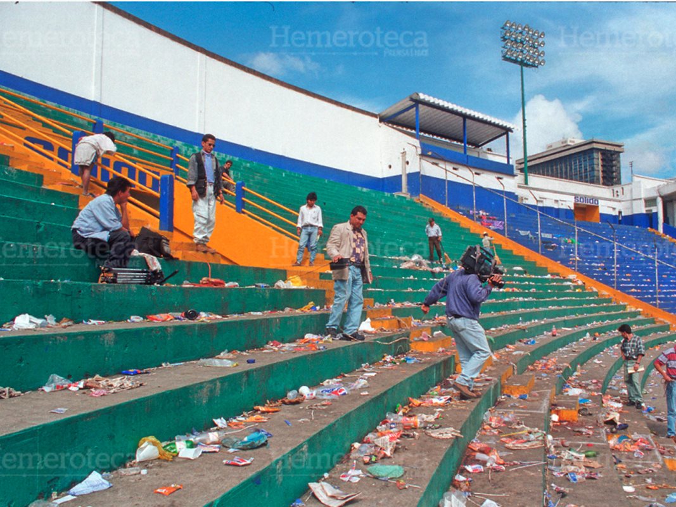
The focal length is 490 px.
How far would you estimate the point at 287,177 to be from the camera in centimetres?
1587

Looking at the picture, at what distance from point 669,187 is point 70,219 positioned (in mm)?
34644

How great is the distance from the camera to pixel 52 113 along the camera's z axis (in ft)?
36.2

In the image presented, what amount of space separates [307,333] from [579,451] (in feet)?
9.70

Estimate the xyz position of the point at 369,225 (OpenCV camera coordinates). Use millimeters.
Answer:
(875, -776, 13530)

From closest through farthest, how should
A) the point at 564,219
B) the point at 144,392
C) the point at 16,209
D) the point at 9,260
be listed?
1. the point at 144,392
2. the point at 9,260
3. the point at 16,209
4. the point at 564,219

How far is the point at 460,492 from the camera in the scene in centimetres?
318

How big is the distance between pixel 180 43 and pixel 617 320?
53.6 feet

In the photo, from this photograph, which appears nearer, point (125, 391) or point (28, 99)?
point (125, 391)

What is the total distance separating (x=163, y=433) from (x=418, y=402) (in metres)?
2.64

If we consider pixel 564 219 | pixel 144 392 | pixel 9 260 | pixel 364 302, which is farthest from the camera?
pixel 564 219

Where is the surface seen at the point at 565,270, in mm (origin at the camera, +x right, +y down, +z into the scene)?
(7802, 575, 16707)

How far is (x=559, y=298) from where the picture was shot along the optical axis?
13.9 m

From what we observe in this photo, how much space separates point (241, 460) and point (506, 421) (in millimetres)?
3274

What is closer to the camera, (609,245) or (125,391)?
(125,391)

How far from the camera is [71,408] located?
2.27 meters

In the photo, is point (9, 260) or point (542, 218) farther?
point (542, 218)

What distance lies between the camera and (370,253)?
11274 millimetres

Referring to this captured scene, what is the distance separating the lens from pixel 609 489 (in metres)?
3.71

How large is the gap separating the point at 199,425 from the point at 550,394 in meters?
4.54

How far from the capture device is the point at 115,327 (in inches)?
129

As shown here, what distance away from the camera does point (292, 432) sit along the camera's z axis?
2.90m

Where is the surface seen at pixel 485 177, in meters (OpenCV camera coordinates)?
(8.23, -4.22, 27.25)
